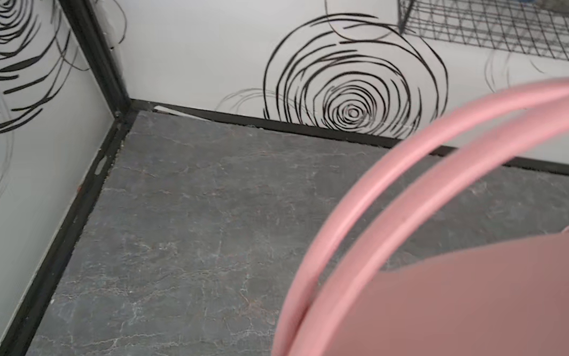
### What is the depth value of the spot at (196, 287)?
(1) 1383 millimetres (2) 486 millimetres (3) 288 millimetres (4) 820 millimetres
2

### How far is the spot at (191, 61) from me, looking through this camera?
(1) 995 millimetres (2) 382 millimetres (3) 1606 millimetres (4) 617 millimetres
4

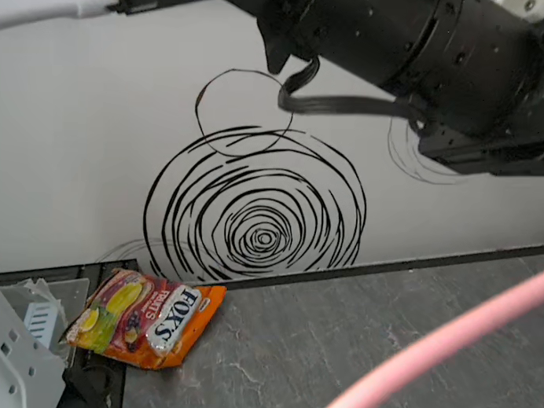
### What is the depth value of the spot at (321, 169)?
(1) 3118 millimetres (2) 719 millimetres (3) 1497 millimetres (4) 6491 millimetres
2

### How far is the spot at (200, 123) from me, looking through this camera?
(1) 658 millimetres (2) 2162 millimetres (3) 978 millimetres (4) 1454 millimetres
1

